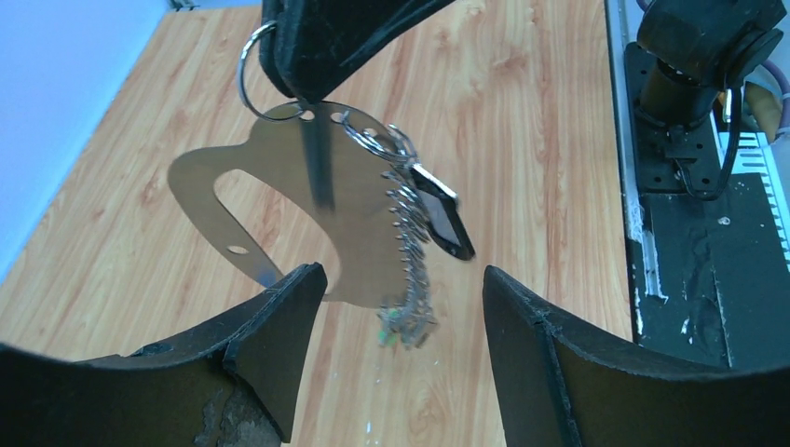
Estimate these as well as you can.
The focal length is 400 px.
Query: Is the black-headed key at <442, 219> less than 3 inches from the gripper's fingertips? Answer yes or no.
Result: yes
